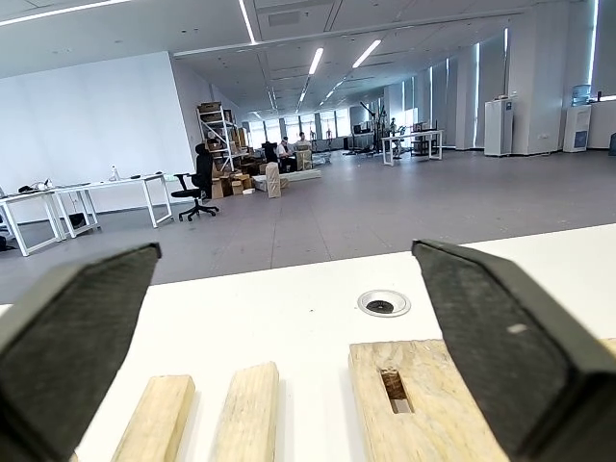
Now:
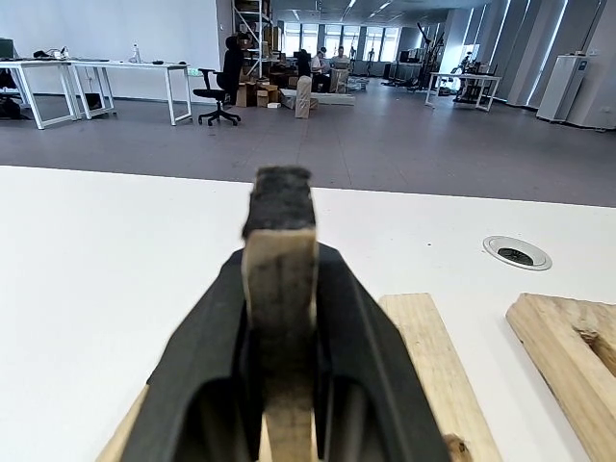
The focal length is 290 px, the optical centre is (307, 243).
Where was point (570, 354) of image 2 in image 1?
[362, 394]
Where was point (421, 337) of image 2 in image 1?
[246, 404]
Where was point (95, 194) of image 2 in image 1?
hidden
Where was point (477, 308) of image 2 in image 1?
[328, 364]
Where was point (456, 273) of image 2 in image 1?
[325, 334]
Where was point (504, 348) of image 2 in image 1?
[333, 398]
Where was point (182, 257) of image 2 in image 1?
hidden
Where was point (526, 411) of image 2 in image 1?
[327, 453]
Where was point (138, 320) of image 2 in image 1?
hidden
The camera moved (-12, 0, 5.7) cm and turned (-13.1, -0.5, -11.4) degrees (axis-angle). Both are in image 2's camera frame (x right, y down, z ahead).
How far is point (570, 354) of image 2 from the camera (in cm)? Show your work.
Match in image 1: (362, 394)
Lens distortion: small
Corrected for the turn = (362, 394) rotated by (13.1, 0.5, 11.4) degrees = (338, 325)
Parallax in x = 338 - 570 = -232 px
Pixels from centre = 338 - 307 = 31 px
Depth = (focal length * move right - pixels from centre * move ahead) / parallax = (290 * (-12) - 31 * 5.7) / (-232) = (-3480 - 176.7) / (-232) = -3656.7 / (-232) = 15.8 cm
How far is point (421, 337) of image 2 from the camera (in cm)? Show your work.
Match in image 1: (246, 404)
Lens distortion: small
Corrected for the turn = (246, 404) rotated by (13.1, 0.5, 11.4) degrees = (232, 313)
Parallax in x = 232 - 421 = -189 px
Pixels from centre = 232 - 307 = -75 px
Depth = (focal length * move right - pixels from centre * move ahead) / parallax = (290 * (-12) - (-75) * 5.7) / (-189) = (-3480 - (-427.5)) / (-189) = -3052.5 / (-189) = 16.2 cm
